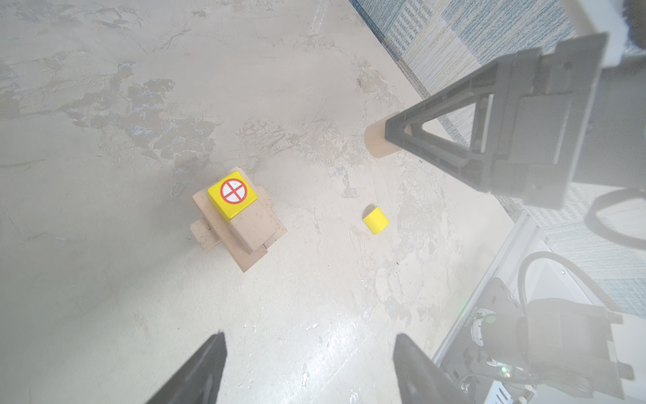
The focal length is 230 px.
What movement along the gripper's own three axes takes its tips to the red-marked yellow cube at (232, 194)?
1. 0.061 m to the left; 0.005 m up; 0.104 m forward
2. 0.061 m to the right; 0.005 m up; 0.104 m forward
1
